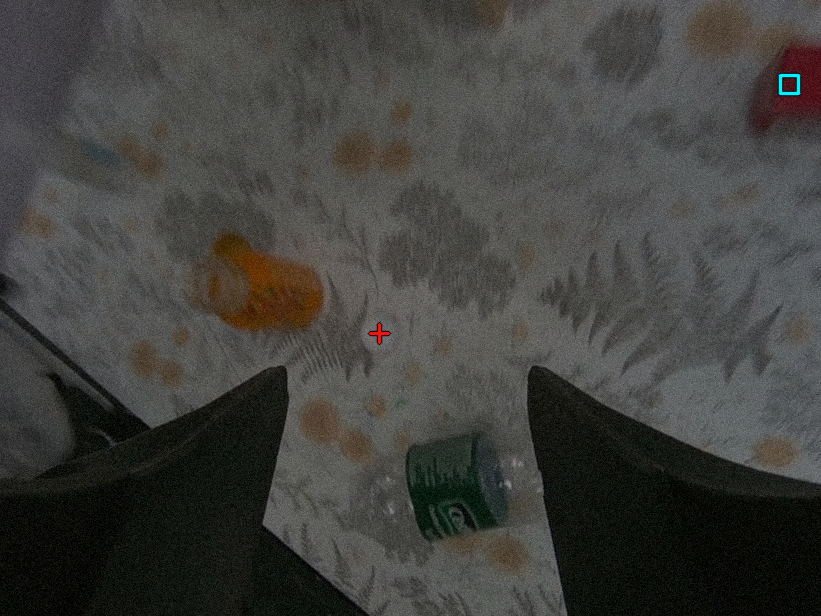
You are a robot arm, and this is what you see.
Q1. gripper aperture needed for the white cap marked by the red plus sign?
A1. 3.4cm wide.

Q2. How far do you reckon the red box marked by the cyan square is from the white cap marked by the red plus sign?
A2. They're about 32.1cm apart.

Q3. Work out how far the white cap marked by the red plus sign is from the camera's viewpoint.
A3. Looks like 42.7cm.

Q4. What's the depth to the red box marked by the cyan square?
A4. The red box marked by the cyan square sits about 29.3cm away.

